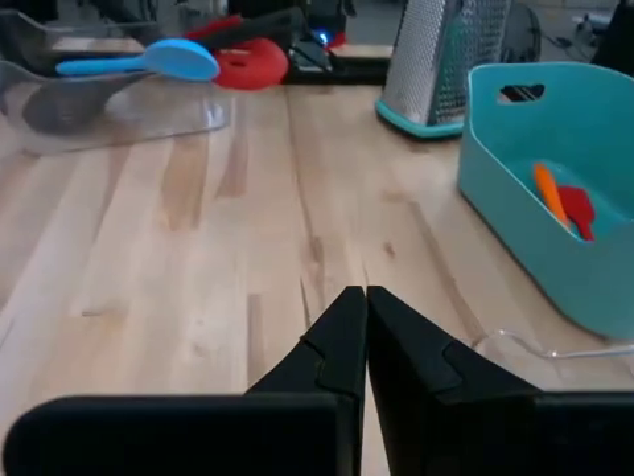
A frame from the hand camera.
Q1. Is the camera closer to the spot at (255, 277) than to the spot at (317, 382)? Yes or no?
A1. no

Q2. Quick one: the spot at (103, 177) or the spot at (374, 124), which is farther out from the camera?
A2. Looks like the spot at (374, 124).

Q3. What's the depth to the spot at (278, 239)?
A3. Looks like 39.4 cm.

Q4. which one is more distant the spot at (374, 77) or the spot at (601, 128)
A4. Probably the spot at (374, 77).

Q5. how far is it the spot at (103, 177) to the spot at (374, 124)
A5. That's roughly 33.4 cm.

